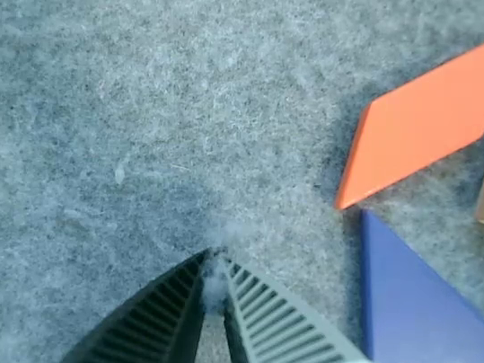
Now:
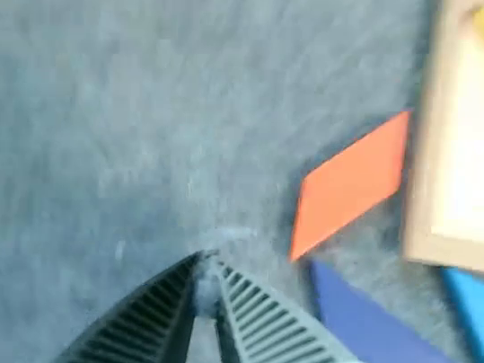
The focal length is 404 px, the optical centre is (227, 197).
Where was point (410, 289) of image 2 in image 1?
[480, 260]
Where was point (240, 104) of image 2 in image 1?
[288, 5]
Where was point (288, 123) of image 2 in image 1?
[349, 35]
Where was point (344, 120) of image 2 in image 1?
[422, 38]
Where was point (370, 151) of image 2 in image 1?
[457, 79]
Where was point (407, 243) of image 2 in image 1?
out of view
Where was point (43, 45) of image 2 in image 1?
out of view
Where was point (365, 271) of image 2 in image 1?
[425, 233]
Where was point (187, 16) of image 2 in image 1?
out of view
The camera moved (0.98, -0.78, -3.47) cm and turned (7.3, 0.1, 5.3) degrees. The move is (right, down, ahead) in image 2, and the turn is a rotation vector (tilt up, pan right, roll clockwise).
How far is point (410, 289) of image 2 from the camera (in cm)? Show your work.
In image 1: (480, 260)
Lens distortion: small
Corrected for the turn = (480, 260) rotated by (-7.3, -0.1, -5.3) degrees = (493, 289)
Parallax in x = 493 - 410 = 83 px
Pixels from centre = 493 - 227 = 266 px
Depth = (focal length · move right - pixels from centre · move ahead) / parallax = (404 · 0.98 - 266 · (-3.47)) / 83 = (395.92 - (-923.02)) / 83 = 1318.94 / 83 = 15.9 cm
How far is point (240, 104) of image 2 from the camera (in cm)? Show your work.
In image 1: (288, 5)
Lens distortion: small
Corrected for the turn = (288, 5) rotated by (-7.3, -0.1, -5.3) degrees = (269, 60)
Parallax in y = 60 - 104 = -44 px
Pixels from centre = 60 - 197 = -137 px
Depth = (focal length · move down - pixels from centre · move ahead) / parallax = (404 · (-0.78) - (-137) · (-3.47)) / (-44) = (-315.12 - 475.39) / (-44) = -790.51 / (-44) = 18.0 cm
